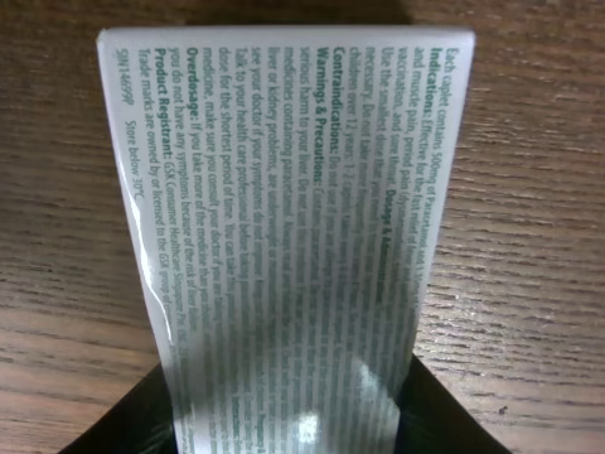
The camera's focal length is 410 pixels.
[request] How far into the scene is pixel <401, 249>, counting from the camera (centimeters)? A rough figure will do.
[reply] 7 centimeters.
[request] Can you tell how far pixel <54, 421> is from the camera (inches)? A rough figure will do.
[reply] 4 inches.
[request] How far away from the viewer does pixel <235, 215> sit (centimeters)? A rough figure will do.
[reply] 6 centimeters.
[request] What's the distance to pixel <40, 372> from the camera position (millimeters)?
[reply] 105 millimeters.
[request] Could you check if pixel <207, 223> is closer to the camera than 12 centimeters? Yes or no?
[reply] Yes.
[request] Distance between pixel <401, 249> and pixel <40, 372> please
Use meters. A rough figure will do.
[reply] 0.10 meters.
